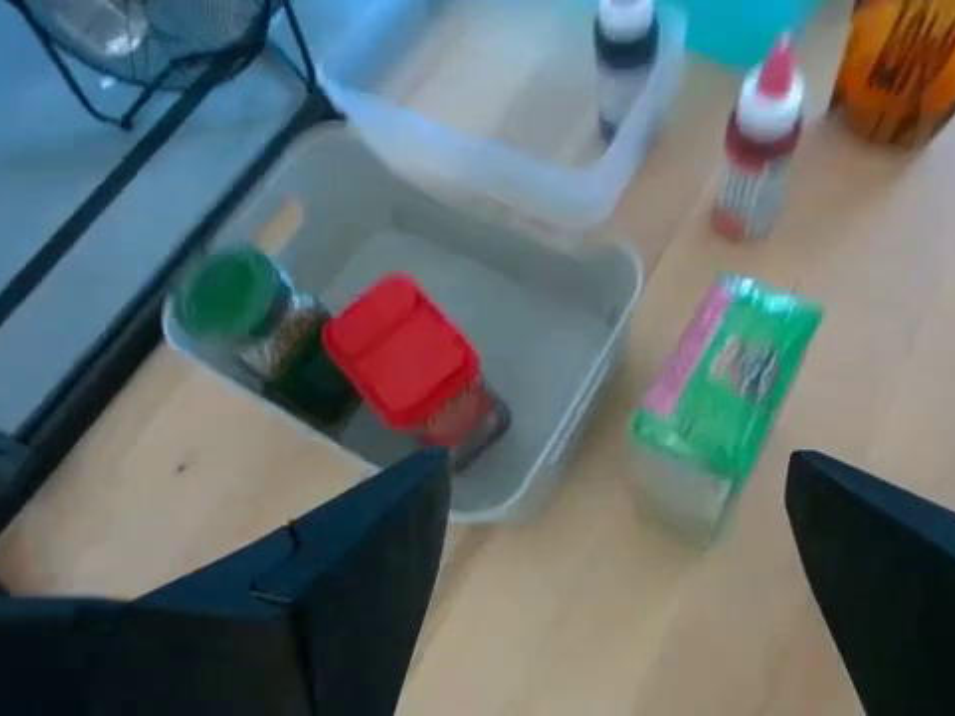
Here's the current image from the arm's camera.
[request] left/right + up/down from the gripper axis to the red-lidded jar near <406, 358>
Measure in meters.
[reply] Move the gripper 0.07 meters to the left and 0.03 meters down.
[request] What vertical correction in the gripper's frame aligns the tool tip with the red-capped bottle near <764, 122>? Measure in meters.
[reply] Go 0.06 meters up.
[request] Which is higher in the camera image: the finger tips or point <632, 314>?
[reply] In the camera image, point <632, 314> appears higher than the finger tips.
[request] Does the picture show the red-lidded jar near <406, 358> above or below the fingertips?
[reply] The red-lidded jar near <406, 358> appears above the fingertips in the picture.
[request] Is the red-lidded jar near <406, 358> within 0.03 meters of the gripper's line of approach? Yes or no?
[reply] No
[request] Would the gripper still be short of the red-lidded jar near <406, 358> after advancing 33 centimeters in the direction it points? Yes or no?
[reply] No
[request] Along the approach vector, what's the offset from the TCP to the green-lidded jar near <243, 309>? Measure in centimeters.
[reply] Close to 15 centimeters.
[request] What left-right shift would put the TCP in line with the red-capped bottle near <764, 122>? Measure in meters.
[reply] Estimate: 0.08 meters to the right.
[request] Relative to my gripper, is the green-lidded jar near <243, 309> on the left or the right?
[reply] left
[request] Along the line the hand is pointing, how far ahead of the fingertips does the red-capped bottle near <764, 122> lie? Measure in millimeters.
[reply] 211 millimeters.
